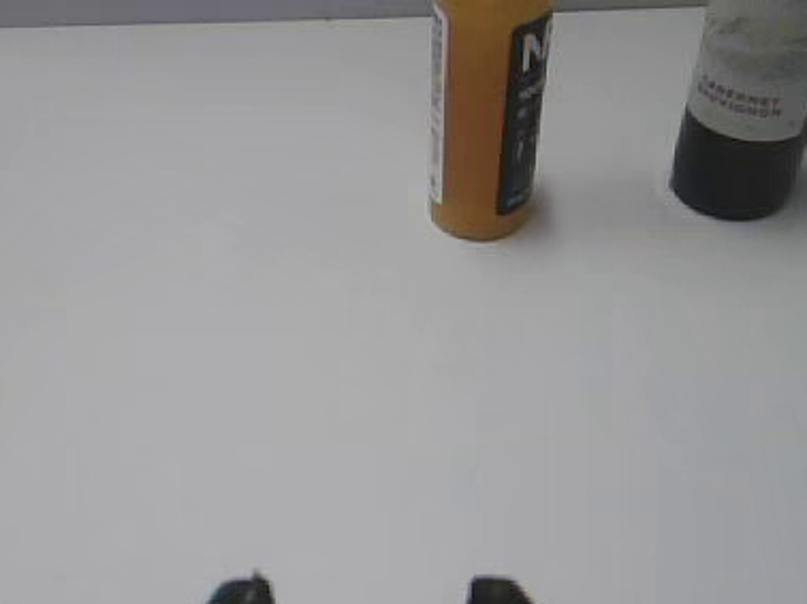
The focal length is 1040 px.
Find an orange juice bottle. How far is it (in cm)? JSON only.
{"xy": [489, 71], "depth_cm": 44.5}
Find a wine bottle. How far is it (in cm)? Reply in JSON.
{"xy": [771, 58], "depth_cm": 44.7}
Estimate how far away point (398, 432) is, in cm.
42.2
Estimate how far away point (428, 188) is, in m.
0.537
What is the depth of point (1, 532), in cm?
38.8
